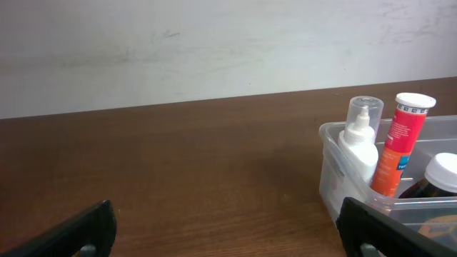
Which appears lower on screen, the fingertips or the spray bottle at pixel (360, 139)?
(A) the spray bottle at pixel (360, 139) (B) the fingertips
B
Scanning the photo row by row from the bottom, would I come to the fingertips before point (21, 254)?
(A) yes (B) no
B
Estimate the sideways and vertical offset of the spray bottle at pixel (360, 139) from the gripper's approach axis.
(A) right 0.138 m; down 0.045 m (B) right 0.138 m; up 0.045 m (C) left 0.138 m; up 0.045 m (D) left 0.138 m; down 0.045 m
A
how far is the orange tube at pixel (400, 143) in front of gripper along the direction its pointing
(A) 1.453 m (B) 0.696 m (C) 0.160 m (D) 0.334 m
C
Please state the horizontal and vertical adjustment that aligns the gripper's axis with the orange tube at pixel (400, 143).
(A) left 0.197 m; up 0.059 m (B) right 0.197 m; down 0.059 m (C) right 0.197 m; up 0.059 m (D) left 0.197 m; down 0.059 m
B
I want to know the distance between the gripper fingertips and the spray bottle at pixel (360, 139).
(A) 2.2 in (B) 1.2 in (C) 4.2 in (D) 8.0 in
D
